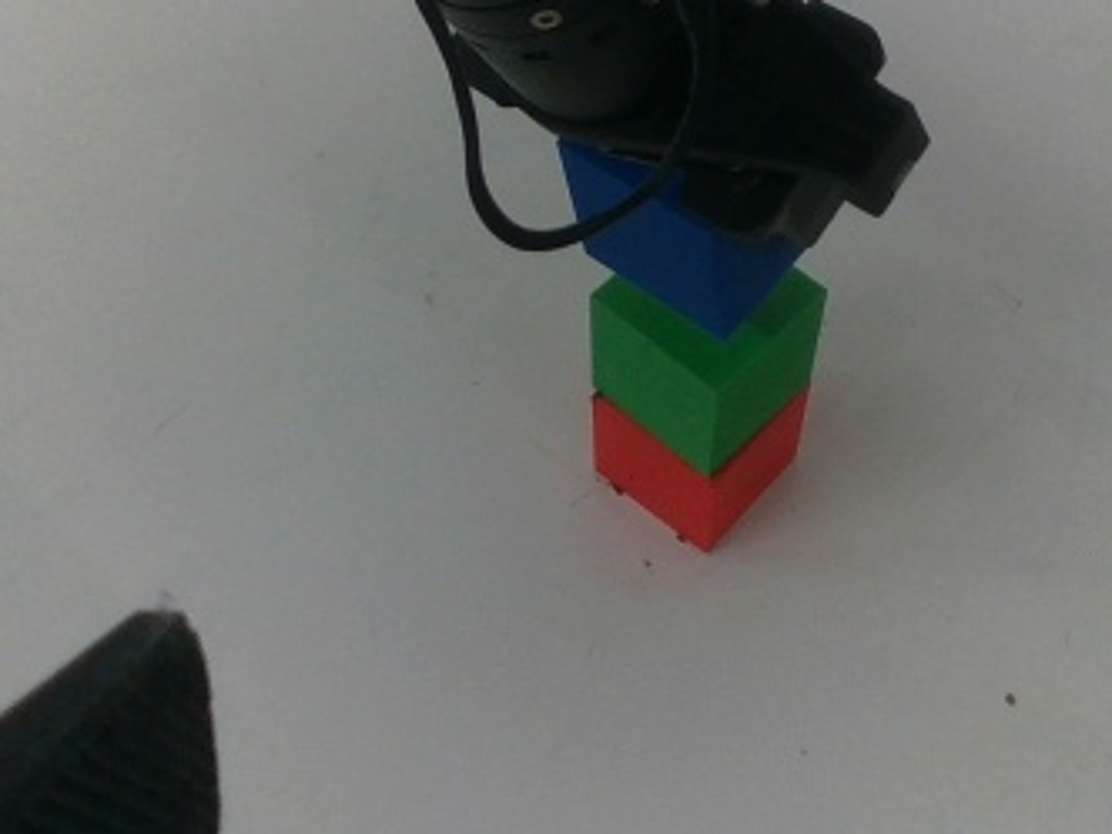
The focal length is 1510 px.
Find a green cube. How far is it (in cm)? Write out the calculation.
Position in the image: (701, 390)
Edge pixels: (594, 379), (811, 371)
Size in the image = √((811 - 594)² + (379 - 371)²) = 217 px
Actual size ≈ 6.6 cm
Depth = focal length × actual size / size in the image = 1510 × 6.6 / 217 = 45.9 cm
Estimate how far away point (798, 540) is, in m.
0.508
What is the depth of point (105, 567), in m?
0.505
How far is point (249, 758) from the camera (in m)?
0.470
